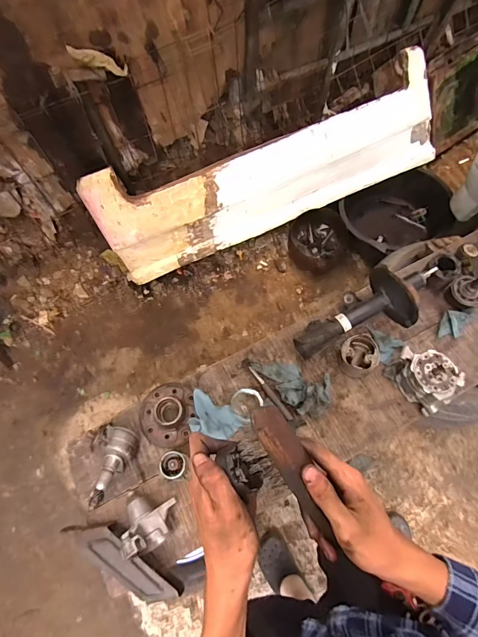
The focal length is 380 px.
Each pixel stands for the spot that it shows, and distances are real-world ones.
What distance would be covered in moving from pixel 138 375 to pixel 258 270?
645 millimetres

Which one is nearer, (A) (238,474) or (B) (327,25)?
(A) (238,474)

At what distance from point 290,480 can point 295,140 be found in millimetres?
1299

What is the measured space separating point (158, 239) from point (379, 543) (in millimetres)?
1229

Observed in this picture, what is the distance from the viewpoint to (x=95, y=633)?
3.505ft

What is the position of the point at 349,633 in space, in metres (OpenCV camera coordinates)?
(0.116, 0.332, 0.396)

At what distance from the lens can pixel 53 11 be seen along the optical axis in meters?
0.904

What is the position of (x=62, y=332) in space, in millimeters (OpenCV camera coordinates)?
(-695, 54, 1483)

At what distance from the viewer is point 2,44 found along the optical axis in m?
0.925

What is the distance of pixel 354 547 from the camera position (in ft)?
1.032

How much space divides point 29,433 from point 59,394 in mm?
163

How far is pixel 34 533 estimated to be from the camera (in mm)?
1196

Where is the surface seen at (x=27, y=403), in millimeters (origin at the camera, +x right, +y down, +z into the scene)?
(-777, 310, 1377)

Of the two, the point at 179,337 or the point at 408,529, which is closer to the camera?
the point at 408,529

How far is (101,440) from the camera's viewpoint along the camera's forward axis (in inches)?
31.03

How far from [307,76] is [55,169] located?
41.73 inches

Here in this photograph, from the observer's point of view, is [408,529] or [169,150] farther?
[169,150]

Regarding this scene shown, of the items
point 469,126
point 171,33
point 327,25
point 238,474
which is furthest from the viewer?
point 469,126

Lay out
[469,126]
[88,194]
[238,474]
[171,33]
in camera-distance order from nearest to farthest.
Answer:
[238,474] → [171,33] → [88,194] → [469,126]

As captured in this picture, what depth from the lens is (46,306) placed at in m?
1.504

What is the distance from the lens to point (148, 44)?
1.079 m

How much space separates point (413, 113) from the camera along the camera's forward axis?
1.457m

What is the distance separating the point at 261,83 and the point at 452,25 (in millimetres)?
920
